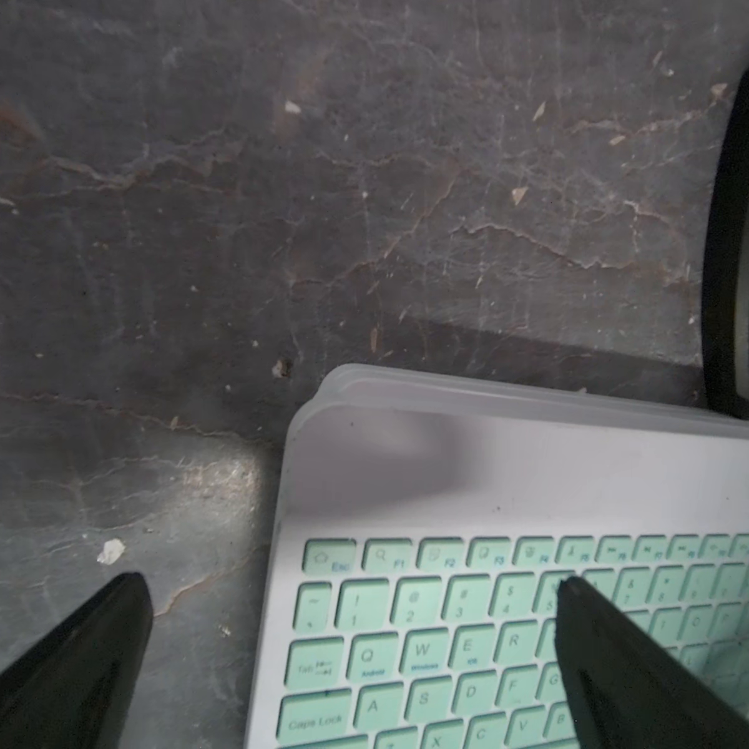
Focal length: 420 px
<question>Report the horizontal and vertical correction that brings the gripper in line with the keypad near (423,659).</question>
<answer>Right: 0.9 inches; down: 1.8 inches</answer>
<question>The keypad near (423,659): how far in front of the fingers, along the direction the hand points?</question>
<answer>0.6 inches</answer>
